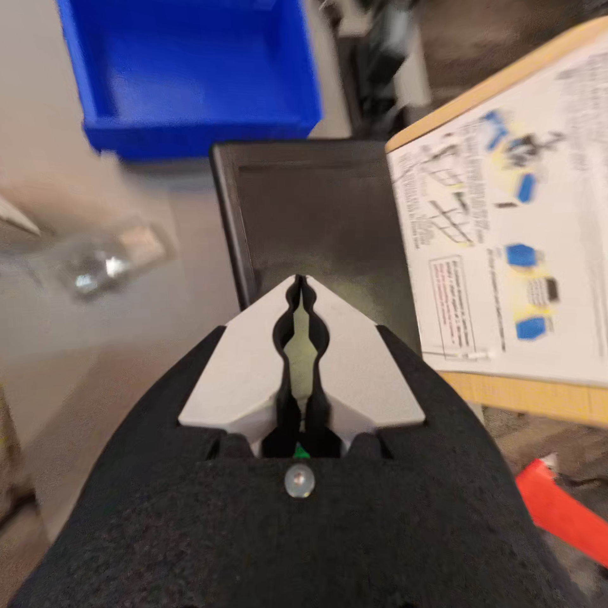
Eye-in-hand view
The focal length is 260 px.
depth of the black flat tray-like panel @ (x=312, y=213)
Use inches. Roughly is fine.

9 inches

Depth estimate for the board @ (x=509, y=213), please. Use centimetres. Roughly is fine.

26 centimetres

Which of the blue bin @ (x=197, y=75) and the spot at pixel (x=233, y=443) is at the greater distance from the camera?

the blue bin @ (x=197, y=75)

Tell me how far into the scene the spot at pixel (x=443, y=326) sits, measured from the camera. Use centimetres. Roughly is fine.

32 centimetres

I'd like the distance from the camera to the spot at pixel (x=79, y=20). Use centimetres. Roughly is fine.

34 centimetres

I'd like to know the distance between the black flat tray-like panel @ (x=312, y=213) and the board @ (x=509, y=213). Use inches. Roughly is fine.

8 inches

